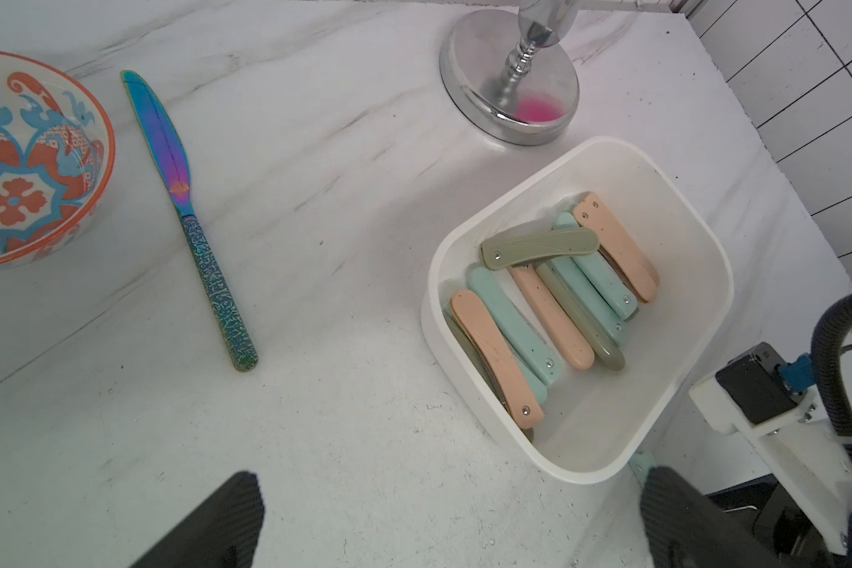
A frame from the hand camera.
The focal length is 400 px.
The forward offset of the iridescent table knife located at [190, 220] from the gripper's fingertips along the gripper's pointing direction is 183 millimetres.
Compared with the jaws, the iridescent table knife located at [190, 220] is off to the left.
